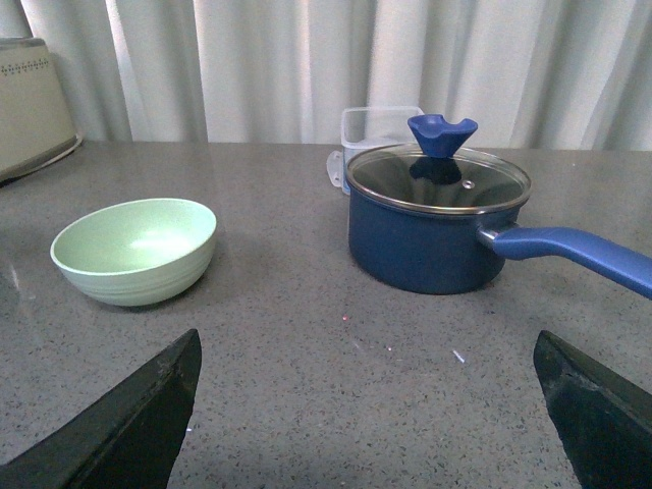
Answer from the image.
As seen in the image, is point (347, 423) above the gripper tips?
No.
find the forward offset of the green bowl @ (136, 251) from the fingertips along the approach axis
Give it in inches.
10.8 inches.
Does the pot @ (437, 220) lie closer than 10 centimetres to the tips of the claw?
No.
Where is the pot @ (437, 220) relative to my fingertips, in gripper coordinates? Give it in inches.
3.1 inches right, 2.9 inches down, 8.5 inches forward.
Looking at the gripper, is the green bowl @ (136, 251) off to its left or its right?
Left.
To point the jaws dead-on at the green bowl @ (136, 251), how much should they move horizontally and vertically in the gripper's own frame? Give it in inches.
7.9 inches left, 5.3 inches down.
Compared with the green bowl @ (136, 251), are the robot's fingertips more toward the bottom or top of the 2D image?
Bottom.
